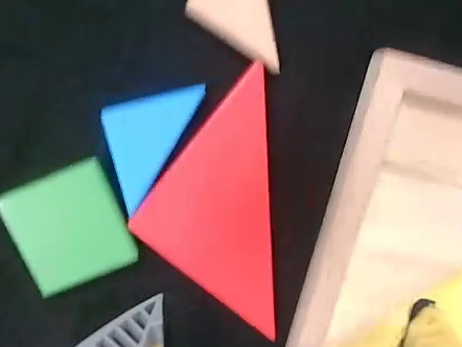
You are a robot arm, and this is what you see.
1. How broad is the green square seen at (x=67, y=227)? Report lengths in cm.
Looks like 3.6 centimetres.
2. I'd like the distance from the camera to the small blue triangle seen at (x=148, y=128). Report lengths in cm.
14.9 centimetres or so.
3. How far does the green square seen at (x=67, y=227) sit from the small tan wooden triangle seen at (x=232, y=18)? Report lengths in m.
They're about 0.084 metres apart.
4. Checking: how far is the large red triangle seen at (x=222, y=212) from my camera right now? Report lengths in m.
The camera is 0.160 metres from the large red triangle seen at (x=222, y=212).
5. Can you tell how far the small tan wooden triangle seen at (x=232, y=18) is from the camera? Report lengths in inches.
I'd estimate 5.7 inches.
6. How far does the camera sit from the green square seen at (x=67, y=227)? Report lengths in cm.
Depth: 15.6 centimetres.
